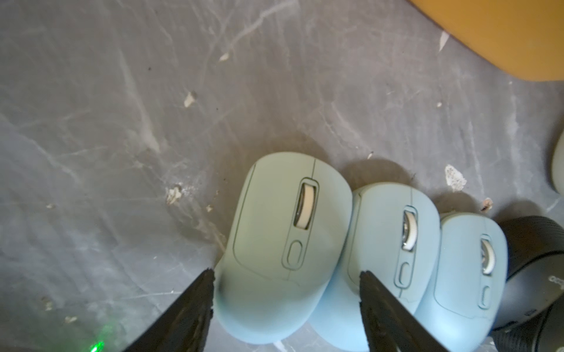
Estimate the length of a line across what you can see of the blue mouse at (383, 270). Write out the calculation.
True span ≈ 4.8 cm
Edges: (341, 256), (426, 285)
Span in pixels = √((426 − 341)² + (285 − 256)²) = 90 px
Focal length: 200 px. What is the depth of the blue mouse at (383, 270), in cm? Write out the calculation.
Distance = focal length × true span / span in pixels = 200 × 4.8 / 90 = 10.7 cm
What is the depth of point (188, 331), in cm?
7.7
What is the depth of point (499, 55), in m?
0.101
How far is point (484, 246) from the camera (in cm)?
11.7
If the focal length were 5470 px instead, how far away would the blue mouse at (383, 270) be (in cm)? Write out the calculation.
Distance = focal length × true span / span in pixels = 5470 × 4.8 / 90 = 291.7 cm
